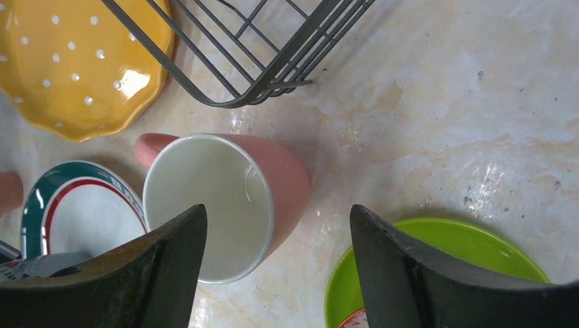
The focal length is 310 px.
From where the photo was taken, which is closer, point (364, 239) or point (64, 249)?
point (364, 239)

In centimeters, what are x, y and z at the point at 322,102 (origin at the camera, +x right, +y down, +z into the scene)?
(2.5, -4.7, 24.3)

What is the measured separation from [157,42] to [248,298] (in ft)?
0.791

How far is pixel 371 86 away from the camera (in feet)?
0.756

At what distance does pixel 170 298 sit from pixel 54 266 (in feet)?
0.892

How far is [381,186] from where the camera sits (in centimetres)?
23.4

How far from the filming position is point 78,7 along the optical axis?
28.7 cm

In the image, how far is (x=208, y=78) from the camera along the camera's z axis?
0.902 feet

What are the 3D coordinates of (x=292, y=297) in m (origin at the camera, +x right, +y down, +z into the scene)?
(0.002, 0.114, 0.265)

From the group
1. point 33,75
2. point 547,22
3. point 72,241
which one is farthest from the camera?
point 72,241

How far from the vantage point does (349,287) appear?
0.774 feet

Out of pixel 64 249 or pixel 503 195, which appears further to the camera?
pixel 64 249

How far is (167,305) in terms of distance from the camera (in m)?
0.096

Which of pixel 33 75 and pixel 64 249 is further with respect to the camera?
pixel 64 249

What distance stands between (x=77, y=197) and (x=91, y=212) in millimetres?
23

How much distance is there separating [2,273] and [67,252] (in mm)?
92

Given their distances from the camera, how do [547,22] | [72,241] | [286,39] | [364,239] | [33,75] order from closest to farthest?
[364,239]
[547,22]
[286,39]
[33,75]
[72,241]

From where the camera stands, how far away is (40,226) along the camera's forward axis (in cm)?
34.6

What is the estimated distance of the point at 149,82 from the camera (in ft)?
0.919

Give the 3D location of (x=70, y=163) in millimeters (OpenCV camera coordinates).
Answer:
(-218, 0, 308)

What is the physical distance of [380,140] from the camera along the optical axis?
9.11 inches

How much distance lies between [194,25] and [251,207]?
0.549ft

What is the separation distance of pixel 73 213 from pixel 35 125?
3.99 inches
